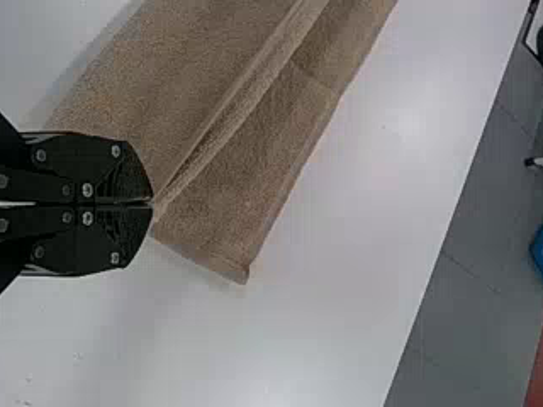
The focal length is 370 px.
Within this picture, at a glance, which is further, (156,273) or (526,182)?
(526,182)

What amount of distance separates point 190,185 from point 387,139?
0.668 feet

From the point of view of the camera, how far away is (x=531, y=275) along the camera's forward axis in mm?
1692

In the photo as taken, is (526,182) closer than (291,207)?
No

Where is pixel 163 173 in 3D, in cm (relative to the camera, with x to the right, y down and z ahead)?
(-8.1, -2.2, 27.9)

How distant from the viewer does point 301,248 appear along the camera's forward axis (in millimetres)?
320

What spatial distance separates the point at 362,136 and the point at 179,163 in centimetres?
18.0

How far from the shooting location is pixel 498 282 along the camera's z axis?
62.84 inches

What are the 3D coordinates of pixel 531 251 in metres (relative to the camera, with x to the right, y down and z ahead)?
(1.216, 0.226, 1.695)

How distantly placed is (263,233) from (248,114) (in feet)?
0.323

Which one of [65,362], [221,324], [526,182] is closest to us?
[65,362]

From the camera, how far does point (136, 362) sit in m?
0.261

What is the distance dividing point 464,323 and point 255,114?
153.9cm

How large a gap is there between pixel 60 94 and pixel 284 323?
243mm

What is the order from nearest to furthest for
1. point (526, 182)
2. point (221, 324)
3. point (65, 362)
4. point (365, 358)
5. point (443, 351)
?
1. point (65, 362)
2. point (221, 324)
3. point (365, 358)
4. point (443, 351)
5. point (526, 182)

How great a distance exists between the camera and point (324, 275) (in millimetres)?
327

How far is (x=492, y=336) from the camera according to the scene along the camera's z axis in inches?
61.26

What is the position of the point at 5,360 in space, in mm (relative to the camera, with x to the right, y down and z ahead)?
(-167, 99, 232)

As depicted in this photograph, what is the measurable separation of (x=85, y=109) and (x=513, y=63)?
2098mm

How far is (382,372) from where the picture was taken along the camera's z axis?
0.342 metres

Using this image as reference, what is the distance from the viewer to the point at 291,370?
30.6 cm

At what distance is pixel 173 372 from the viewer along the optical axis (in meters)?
0.270

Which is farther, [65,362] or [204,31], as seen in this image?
[204,31]
